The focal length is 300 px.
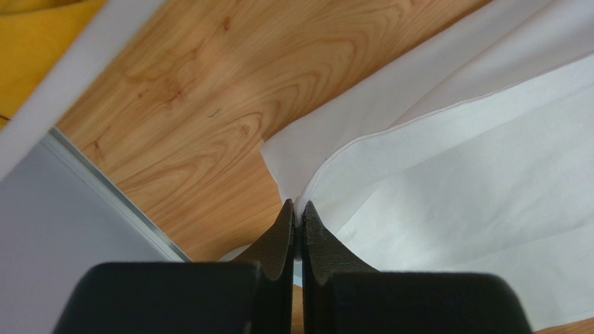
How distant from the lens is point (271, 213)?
27.8 centimetres

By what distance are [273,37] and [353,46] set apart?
57 mm

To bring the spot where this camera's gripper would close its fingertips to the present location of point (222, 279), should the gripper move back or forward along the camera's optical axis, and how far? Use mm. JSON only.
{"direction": "back", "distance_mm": 117}

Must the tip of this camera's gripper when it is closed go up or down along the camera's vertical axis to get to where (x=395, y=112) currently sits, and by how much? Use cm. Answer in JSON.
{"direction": "up", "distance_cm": 5.9}

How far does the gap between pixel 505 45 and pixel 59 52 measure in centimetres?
25.6

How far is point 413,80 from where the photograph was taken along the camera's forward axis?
8.17 inches

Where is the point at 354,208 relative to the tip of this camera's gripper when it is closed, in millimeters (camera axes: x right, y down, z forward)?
(45, 13, 105)

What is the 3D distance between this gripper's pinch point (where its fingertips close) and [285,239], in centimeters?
5.4

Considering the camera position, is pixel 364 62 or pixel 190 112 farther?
pixel 190 112

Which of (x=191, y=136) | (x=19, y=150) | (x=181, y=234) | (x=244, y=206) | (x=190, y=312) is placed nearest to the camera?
(x=190, y=312)

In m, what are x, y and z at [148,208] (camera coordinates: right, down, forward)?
(-0.146, 0.036, 0.288)

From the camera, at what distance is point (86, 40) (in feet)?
0.389

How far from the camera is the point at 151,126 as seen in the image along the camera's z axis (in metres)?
0.249

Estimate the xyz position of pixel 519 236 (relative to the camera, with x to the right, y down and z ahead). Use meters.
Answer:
(0.194, 0.059, 0.264)

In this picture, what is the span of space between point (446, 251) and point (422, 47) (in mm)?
181

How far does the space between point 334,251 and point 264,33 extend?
175 millimetres

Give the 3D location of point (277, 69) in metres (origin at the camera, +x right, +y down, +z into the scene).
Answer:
(-0.017, -0.074, 0.220)

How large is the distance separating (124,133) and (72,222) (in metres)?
0.131

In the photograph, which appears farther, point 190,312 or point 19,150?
point 19,150

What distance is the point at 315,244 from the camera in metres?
0.091

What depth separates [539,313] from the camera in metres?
0.303

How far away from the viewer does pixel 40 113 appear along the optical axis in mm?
140

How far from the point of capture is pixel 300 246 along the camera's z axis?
9.0cm

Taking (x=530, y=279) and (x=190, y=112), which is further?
(x=530, y=279)

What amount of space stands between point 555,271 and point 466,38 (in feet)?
0.779

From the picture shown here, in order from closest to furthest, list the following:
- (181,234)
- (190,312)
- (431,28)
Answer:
(190,312), (431,28), (181,234)

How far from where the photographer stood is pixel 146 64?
8.91 inches
